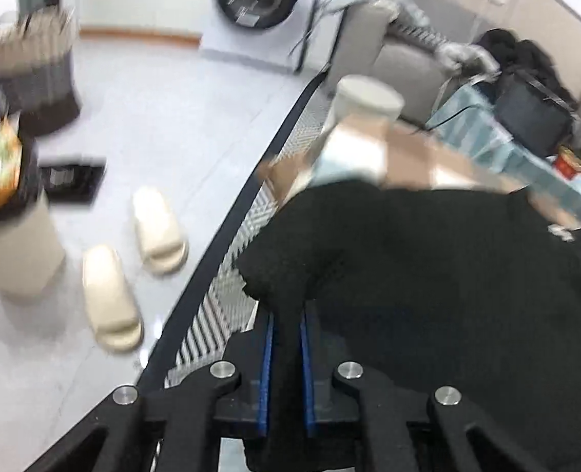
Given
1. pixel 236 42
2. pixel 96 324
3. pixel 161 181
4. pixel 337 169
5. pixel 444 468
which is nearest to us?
pixel 444 468

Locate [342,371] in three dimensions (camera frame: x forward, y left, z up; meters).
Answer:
(0.080, -0.014, -0.037)

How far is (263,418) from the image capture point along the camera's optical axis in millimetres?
68

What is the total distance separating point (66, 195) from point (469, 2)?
2.606 meters

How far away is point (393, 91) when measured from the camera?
1410 millimetres

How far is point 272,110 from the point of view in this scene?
1408mm

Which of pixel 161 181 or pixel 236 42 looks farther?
pixel 236 42

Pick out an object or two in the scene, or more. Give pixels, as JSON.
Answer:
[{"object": "sweater", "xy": [448, 293]}, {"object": "bin", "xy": [7, 232]}]

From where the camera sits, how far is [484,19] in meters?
1.574

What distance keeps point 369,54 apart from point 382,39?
0.116 m

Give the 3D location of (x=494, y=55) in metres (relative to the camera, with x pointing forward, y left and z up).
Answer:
(1.464, -1.299, 1.129)

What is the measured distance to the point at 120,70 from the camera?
1.491 metres

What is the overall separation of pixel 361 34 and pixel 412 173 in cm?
131.6

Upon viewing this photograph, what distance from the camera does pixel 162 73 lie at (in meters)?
1.509

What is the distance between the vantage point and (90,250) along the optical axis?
0.681 metres

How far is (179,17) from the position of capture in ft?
5.475

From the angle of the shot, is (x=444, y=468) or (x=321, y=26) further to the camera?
(x=321, y=26)

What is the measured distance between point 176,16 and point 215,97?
93.2 centimetres
